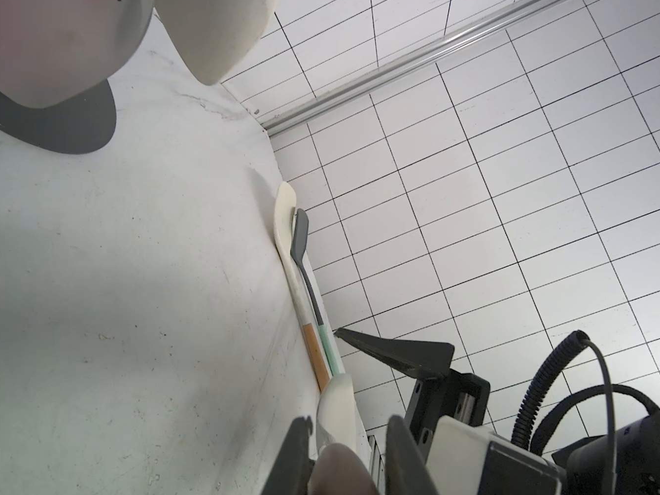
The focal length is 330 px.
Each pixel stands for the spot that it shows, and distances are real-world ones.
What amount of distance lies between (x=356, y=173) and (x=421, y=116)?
191mm

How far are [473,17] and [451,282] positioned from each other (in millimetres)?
539

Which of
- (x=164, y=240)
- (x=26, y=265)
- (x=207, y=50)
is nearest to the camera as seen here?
(x=26, y=265)

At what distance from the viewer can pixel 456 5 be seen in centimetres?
65.3

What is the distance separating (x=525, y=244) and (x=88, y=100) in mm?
741

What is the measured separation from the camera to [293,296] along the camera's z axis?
21.51 inches

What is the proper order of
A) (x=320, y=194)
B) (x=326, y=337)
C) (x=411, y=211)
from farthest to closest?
(x=320, y=194) > (x=411, y=211) > (x=326, y=337)

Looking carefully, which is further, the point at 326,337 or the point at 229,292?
the point at 326,337

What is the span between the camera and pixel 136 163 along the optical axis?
0.29 metres

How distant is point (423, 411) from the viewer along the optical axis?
236mm

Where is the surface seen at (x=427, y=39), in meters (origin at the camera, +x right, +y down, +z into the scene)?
(0.216, -0.431, 0.724)

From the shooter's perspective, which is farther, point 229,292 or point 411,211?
point 411,211

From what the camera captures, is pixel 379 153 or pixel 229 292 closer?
pixel 229 292

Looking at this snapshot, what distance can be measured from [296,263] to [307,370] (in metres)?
0.19

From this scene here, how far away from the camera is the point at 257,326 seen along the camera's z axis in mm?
395

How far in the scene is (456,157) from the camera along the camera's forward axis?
73.0 cm

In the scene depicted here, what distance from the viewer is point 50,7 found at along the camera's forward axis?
0.535 ft

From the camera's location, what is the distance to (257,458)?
0.31 meters

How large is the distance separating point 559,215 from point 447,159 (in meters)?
0.25

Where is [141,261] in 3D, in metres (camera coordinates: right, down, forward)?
(-0.141, 0.010, 0.252)

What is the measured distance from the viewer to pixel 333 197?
78.5 centimetres

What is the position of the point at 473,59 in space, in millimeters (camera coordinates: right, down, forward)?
(326, -398, 738)

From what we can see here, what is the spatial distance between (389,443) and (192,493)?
0.689 ft
